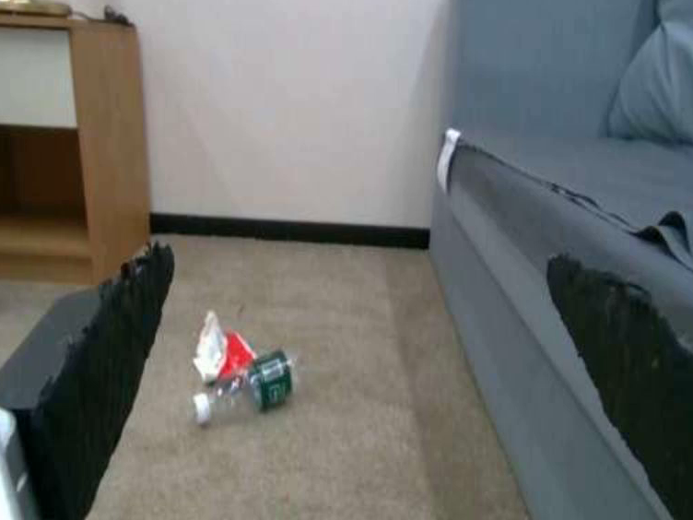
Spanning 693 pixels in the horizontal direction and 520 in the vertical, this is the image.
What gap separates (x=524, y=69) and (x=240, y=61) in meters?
0.725

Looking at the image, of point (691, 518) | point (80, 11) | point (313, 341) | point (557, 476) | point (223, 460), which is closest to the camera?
point (691, 518)

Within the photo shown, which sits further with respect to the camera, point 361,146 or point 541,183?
point 361,146

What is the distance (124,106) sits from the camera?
3.688ft

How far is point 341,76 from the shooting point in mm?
1233

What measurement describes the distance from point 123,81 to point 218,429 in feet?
2.581

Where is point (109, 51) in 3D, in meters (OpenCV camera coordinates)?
(-0.565, -0.373, 1.037)

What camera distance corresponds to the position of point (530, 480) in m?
0.562

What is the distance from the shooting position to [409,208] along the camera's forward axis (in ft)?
4.359

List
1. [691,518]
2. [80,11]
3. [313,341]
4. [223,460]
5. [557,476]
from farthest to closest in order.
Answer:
[80,11], [313,341], [223,460], [557,476], [691,518]

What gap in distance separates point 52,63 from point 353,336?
2.454ft

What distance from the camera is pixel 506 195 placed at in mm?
648

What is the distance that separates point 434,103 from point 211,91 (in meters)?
0.620

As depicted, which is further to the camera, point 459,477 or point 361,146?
point 361,146

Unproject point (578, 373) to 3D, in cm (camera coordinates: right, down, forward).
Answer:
(22.3, 8.3, 44.5)

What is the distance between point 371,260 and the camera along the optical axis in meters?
1.260

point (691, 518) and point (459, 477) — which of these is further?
point (459, 477)

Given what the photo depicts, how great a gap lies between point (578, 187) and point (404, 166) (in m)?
0.798

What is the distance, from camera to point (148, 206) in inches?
50.68

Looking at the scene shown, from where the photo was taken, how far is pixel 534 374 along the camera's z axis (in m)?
0.554

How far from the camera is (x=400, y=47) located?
121.6 cm

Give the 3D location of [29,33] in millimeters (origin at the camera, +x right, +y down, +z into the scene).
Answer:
(-640, -342, 866)

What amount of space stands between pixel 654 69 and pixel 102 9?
1327 millimetres
